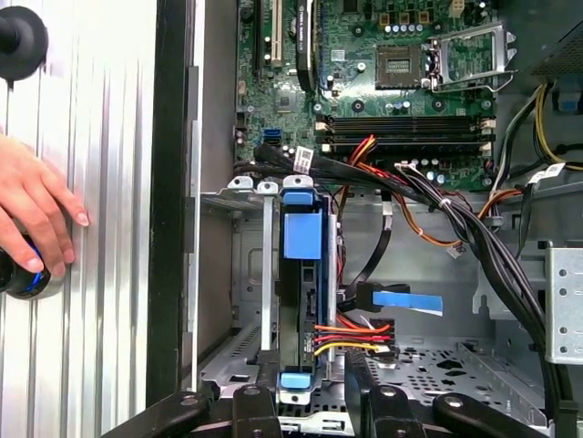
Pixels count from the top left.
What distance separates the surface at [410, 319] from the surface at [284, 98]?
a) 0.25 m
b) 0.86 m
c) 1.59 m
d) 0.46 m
a
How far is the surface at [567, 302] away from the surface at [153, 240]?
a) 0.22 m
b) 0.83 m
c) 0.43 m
a
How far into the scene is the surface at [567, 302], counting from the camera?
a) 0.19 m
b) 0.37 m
a
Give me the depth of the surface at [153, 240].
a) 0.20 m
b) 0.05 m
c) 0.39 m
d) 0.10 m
a
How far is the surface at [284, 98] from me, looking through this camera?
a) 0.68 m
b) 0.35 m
b
